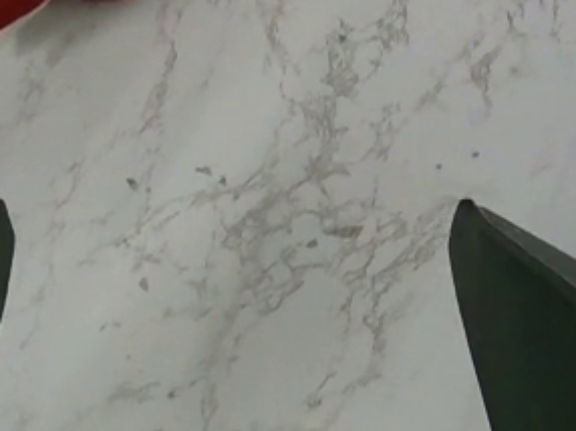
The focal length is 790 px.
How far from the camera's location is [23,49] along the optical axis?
0.745 m

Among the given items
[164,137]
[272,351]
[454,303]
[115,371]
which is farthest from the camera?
[164,137]

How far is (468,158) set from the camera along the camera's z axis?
485 millimetres

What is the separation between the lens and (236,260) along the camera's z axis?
527 mm

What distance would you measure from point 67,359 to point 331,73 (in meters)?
0.273

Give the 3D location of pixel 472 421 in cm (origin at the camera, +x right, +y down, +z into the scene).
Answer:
(9.3, 10.3, 42.0)

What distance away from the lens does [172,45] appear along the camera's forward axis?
652 millimetres

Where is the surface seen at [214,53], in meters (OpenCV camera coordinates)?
(-0.059, -0.130, 0.622)

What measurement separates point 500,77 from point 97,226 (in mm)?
310

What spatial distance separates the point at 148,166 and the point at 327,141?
0.149 m

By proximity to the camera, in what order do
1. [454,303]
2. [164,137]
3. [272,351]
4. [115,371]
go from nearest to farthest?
[454,303], [272,351], [115,371], [164,137]

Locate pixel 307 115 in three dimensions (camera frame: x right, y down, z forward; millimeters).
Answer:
(13, -71, 554)

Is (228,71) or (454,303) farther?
(228,71)

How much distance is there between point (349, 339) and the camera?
468 millimetres

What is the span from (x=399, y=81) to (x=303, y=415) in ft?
0.736

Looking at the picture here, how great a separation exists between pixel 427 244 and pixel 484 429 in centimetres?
10.7

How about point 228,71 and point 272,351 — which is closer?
point 272,351

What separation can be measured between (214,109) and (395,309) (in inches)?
8.67

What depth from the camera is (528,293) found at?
0.116 metres

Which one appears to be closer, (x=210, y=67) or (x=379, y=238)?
(x=379, y=238)

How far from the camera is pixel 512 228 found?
133 mm

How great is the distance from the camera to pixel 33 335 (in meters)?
0.577

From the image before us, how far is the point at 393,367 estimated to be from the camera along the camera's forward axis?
0.450 m
